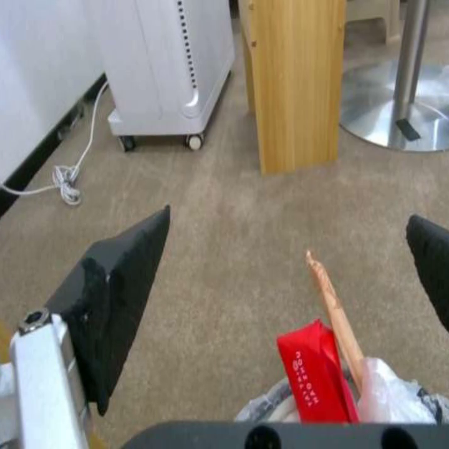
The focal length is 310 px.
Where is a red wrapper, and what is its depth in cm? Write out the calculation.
Location: (320, 388)
Endpoints: (290, 385), (341, 369)
Apparent span = √((341 - 290)² + (385 - 369)²) = 53 px
Physical span ≈ 4.0 cm
Distance from the camera = focal length · physical span / apparent span = 310 · 4.0 / 53 = 23.4 cm
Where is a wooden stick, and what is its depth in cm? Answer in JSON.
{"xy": [352, 353], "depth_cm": 24.7}
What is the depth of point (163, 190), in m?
0.915
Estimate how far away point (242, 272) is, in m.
0.698
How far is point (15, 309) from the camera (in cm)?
70.7
